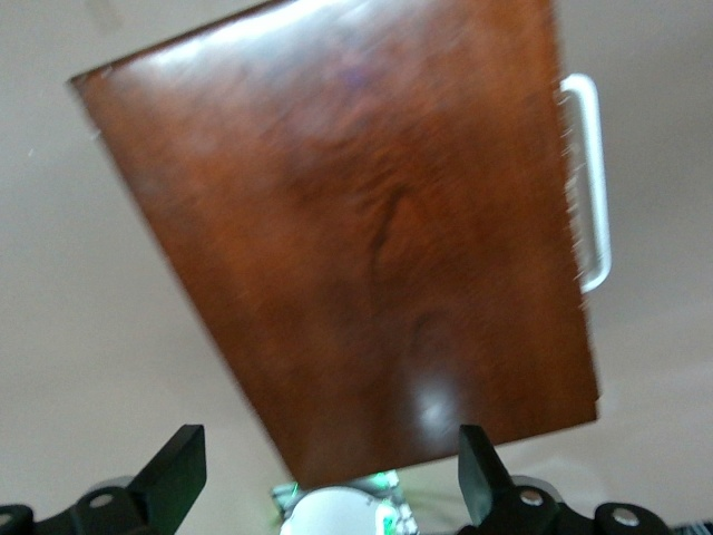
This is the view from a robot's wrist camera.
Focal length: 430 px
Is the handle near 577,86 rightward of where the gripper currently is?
yes

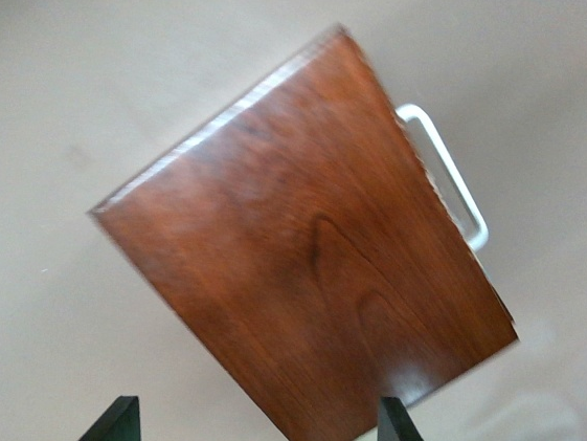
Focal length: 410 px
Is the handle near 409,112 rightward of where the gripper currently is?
yes

